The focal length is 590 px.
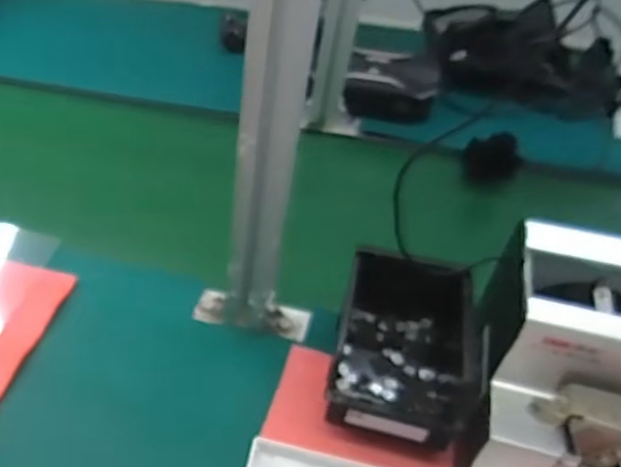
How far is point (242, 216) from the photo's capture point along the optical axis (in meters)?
0.503

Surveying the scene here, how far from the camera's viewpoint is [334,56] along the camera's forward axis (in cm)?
86.2

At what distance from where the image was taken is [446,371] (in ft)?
1.807

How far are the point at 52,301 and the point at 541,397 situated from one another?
1.388ft

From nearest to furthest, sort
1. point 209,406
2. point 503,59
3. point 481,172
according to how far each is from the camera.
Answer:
point 209,406
point 481,172
point 503,59

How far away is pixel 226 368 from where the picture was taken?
0.533 meters

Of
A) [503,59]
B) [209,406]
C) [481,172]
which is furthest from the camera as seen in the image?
[503,59]

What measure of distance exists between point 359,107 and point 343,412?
53.6 cm

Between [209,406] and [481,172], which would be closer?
[209,406]

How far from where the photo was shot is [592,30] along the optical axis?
3.424ft

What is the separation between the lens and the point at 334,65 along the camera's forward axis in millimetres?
869

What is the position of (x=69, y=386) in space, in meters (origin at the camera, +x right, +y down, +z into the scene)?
(-0.211, 0.134, 0.479)

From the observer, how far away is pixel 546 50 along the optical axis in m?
1.037

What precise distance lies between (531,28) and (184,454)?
2.833 feet

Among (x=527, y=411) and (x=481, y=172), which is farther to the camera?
(x=481, y=172)

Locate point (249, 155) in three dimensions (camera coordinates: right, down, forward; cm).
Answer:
(-5.0, -5.7, 47.2)

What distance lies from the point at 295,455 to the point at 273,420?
0.136ft

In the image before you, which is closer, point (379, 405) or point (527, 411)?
point (527, 411)

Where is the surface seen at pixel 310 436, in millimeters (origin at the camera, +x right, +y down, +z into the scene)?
(-2, 167, 478)

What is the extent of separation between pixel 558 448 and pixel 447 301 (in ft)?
0.682

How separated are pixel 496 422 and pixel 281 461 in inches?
6.18

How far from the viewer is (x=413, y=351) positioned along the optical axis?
57.2cm

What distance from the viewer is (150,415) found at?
0.484 meters
